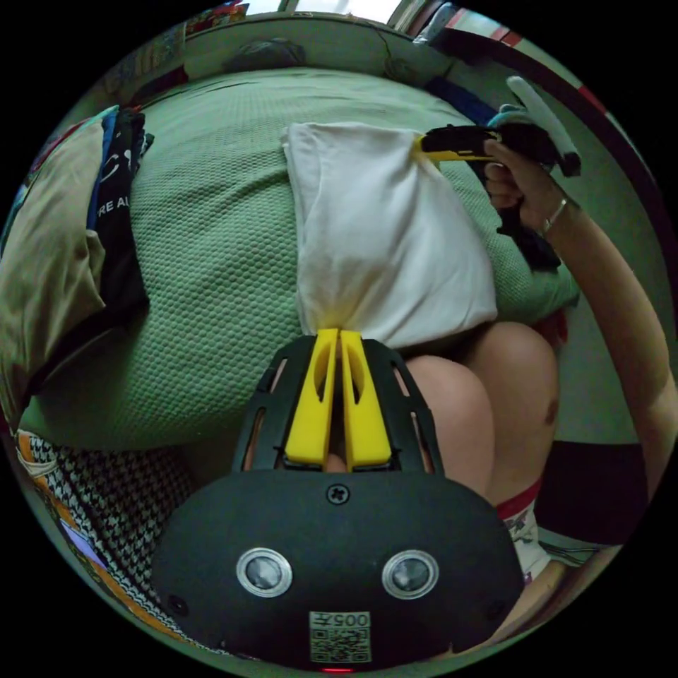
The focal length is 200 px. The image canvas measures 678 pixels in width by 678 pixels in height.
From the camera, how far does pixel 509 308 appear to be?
290mm

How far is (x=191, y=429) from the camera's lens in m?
0.183

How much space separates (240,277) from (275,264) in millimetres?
41

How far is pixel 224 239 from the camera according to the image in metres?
0.184

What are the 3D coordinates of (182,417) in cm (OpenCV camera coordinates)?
(-18.4, 8.3, 17.3)

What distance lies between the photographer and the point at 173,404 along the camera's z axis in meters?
0.167

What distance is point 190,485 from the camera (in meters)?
0.490

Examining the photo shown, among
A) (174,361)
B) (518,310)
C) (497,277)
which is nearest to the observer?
(174,361)

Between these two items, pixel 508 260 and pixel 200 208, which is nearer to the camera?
pixel 200 208

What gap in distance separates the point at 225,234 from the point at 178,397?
0.193 metres

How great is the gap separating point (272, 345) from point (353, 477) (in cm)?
16.8

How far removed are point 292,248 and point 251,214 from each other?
0.246 ft

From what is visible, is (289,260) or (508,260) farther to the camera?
(508,260)

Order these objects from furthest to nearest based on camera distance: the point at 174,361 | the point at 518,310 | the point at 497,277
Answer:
1. the point at 518,310
2. the point at 497,277
3. the point at 174,361

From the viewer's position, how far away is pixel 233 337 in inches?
7.37

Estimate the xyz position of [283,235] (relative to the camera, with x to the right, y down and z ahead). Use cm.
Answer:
(-6.7, -12.3, 19.9)

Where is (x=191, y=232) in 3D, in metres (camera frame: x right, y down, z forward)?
(-0.182, -0.135, 0.174)

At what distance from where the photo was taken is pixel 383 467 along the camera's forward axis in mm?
63

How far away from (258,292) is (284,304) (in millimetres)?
31

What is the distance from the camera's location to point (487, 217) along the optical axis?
0.944ft

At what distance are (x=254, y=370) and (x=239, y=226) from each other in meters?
0.168

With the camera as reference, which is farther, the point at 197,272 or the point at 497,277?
the point at 497,277

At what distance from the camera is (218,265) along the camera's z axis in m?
0.182
